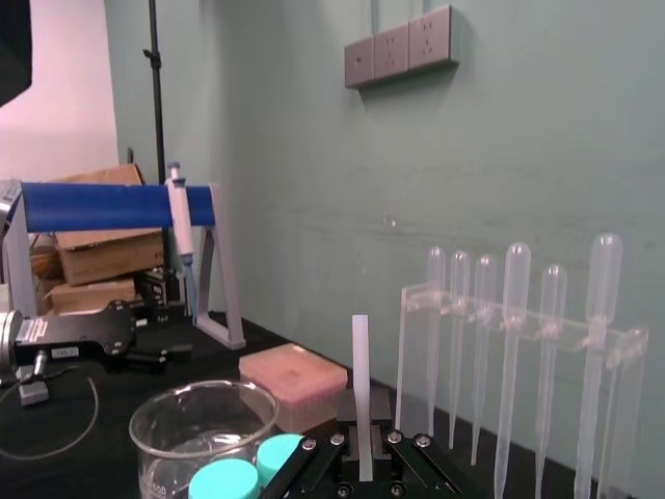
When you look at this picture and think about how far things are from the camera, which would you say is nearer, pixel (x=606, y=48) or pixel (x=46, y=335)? pixel (x=46, y=335)
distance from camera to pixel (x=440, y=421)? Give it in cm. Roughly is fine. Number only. 47
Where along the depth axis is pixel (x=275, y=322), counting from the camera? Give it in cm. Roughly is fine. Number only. 128
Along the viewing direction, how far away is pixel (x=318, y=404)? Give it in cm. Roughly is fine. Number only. 46
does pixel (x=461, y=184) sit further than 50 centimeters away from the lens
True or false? True
